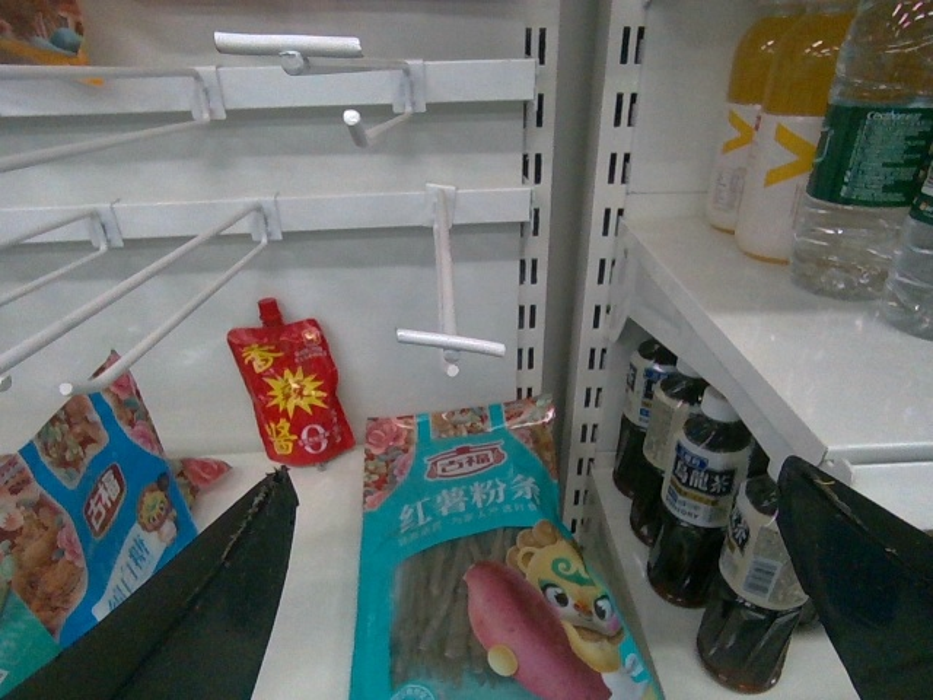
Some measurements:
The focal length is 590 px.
Am I, at my fingertips, closer than 21 cm to the dark green label seen at (872,149)? Write 1 for yes and 0 for no. 0
